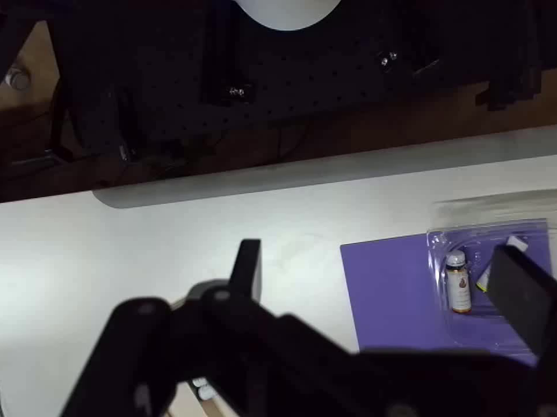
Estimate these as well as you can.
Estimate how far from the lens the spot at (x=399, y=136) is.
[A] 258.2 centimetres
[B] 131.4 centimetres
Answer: B
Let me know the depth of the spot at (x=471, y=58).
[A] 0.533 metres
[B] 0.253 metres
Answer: A
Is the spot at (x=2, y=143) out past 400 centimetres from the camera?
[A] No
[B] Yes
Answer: A
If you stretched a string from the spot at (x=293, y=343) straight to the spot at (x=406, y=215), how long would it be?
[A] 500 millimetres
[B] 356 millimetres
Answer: A
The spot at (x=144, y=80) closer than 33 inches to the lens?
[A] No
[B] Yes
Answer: B
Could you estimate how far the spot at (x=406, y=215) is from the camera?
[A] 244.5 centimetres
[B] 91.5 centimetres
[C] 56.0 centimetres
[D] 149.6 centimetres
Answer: C
